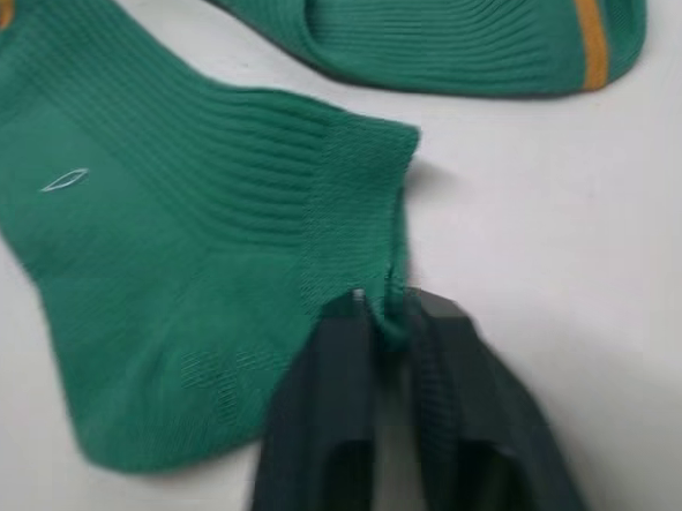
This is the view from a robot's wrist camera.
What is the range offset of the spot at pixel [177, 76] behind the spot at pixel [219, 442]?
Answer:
5.7 cm.
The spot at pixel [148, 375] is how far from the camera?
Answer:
9.6 cm.
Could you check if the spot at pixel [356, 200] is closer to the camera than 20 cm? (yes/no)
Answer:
Yes.
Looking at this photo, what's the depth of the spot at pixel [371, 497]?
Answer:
6.4 cm.
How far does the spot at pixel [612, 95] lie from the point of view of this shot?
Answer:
12.6 cm.
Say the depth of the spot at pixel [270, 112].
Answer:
10.9 cm.
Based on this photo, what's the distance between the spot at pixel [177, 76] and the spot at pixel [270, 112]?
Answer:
5.5 cm.
